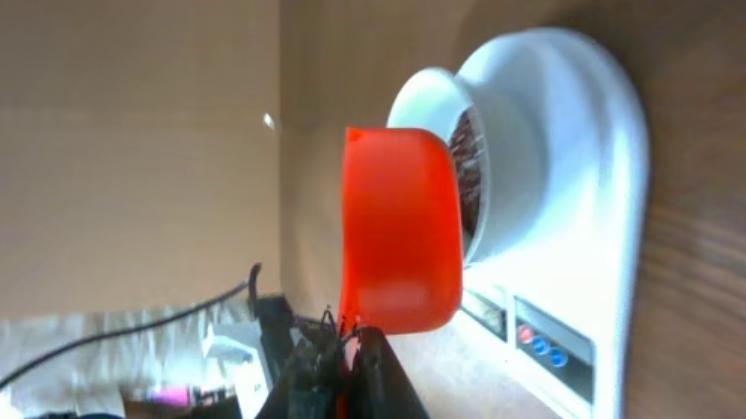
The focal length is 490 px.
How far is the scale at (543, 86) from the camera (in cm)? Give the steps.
Actual span ≈ 19.8 cm
Edges: (484, 46), (623, 372)
Span in pixels = √((623 - 484)² + (372 - 46)²) = 354 px
Depth = focal length × actual span / span in pixels = 490 × 19.8 / 354 = 27.4 cm
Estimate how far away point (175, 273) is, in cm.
106.9
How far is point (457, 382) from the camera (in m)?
0.42
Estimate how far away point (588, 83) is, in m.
0.24
